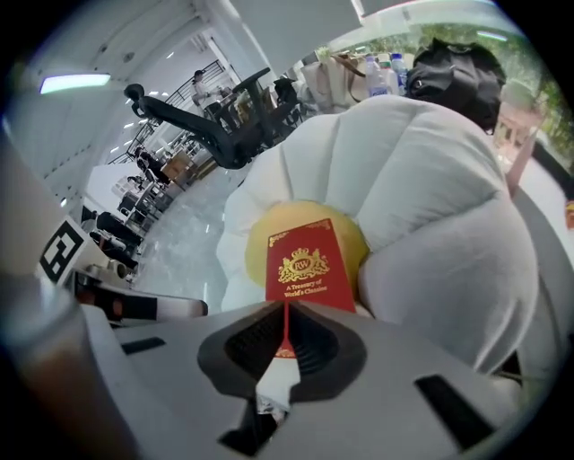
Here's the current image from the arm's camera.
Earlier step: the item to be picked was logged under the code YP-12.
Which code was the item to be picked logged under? The item was logged under the code YP-12.
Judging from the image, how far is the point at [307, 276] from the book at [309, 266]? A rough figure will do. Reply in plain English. It comes to 2 cm.
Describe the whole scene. A wide-angle view from a gripper shows a red item with gold lettering resting against a large white cushion with a yellow center. Behind it are bottles, bags and a black office chair near a window. On the left is a bright office space with a shiny floor, ceiling lights and a person in the background.
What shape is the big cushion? Like a flower with rounded petals
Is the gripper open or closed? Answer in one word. Closed
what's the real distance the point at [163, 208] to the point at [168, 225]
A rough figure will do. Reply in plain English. About 142 cm.
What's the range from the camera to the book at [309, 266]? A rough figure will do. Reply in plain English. I'd say 26 cm.
